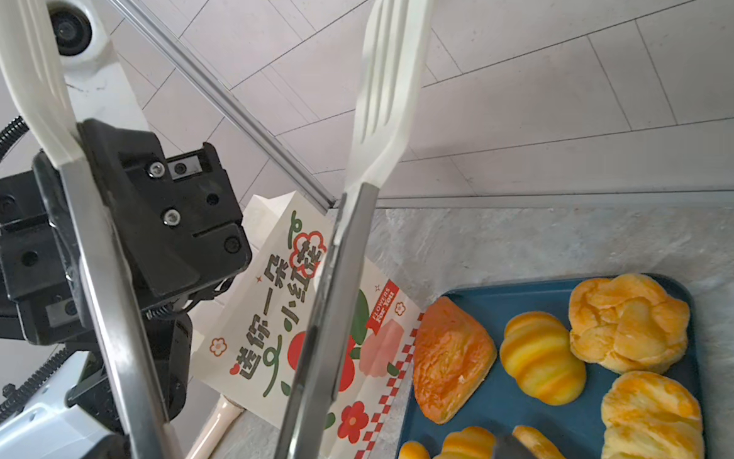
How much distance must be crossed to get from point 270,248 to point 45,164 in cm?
33.6

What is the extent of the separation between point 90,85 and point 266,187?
2.472ft

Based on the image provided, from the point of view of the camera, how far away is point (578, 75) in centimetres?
46.5

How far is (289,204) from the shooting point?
457 mm

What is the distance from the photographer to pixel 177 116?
2.623 ft

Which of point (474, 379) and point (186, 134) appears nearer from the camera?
point (474, 379)

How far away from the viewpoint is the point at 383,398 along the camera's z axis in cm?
55.6

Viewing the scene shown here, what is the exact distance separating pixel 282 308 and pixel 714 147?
1.471 ft

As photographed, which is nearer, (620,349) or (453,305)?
(620,349)

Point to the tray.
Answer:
(593, 424)

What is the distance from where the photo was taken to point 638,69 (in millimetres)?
435

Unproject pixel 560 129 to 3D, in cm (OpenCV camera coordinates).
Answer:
(21.8, -10.8, 53.2)

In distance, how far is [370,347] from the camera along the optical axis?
1.768ft

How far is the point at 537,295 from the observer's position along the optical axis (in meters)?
0.52

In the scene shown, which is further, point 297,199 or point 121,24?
point 121,24

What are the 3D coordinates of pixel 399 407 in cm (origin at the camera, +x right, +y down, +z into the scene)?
(3.6, 21.0, 55.4)

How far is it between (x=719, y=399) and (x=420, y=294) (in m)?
0.33

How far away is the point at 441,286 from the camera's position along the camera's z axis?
0.63 meters
